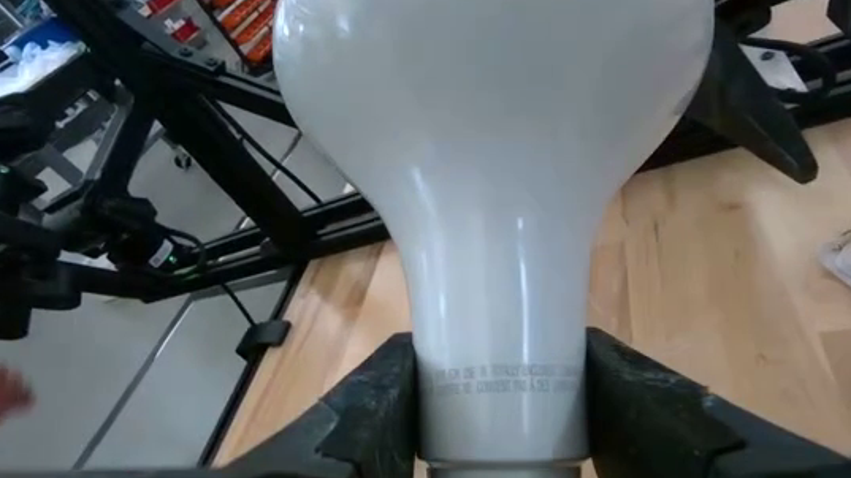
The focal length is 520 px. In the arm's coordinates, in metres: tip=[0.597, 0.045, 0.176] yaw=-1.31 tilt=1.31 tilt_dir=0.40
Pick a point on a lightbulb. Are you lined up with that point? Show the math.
Lightbulb: at (487, 98)
Spot straight below the gripper: (496, 362)
Offset right in the picture ≈ 0.020 m
Offset up in the picture ≈ 0.008 m
Picture right, in the arm's axes = (cos(yaw), sin(yaw)) = (cos(-1.31), sin(-1.31)) = (0.258, -0.966)
Picture up, in the arm's axes = (-sin(yaw), cos(yaw)) = (0.966, 0.258)
Move = offset right * picture right + offset up * picture up = 0.020 * (0.258, -0.966) + 0.008 * (0.966, 0.258) = (0.013, -0.017) m
New position = tip + move = (0.597, 0.045) + (0.013, -0.017) = (0.610, 0.028) m
Distance to move = sqrt(0.013^2 + (-0.017)^2) = 0.021 m
Lined up (within 0.02 m)? 0.021 >= 0.02, so no
